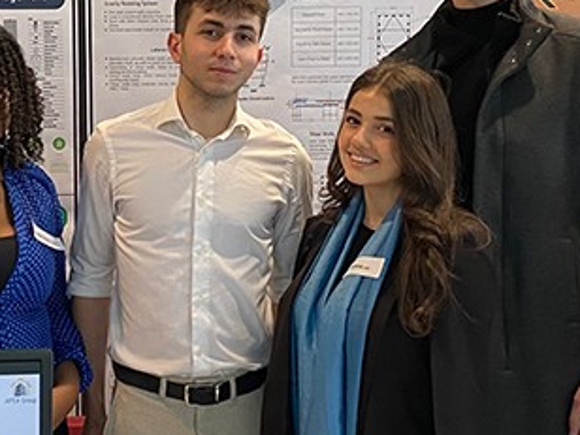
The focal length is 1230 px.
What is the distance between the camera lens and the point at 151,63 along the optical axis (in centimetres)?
358

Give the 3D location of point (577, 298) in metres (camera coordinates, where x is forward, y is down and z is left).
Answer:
(2.30, 0.15, -0.53)

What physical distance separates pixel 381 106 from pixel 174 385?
725mm

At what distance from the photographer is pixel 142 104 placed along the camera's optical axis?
3.60 meters

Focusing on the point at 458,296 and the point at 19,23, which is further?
the point at 19,23

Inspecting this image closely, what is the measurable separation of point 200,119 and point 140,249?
29 cm

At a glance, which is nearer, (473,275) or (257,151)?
(473,275)

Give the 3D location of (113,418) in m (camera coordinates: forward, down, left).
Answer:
(2.52, 0.41, 0.36)

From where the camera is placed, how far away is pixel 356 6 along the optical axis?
3.60 metres

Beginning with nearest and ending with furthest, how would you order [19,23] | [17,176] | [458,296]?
[458,296]
[17,176]
[19,23]

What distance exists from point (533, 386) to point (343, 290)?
44cm

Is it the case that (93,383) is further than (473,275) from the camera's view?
Yes

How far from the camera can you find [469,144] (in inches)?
93.1

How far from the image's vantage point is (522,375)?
231cm

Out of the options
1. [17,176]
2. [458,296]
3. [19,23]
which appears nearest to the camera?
[458,296]

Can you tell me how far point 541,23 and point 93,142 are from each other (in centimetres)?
93

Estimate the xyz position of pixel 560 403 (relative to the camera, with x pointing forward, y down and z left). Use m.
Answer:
(2.30, 0.35, -0.50)

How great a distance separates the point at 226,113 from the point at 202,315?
0.41 meters

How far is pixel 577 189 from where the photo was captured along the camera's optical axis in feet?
7.64

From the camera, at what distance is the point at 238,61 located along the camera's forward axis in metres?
2.43

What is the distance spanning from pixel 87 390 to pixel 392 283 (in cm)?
81

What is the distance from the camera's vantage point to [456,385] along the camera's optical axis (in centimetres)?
203

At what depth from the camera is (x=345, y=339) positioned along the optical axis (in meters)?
2.10
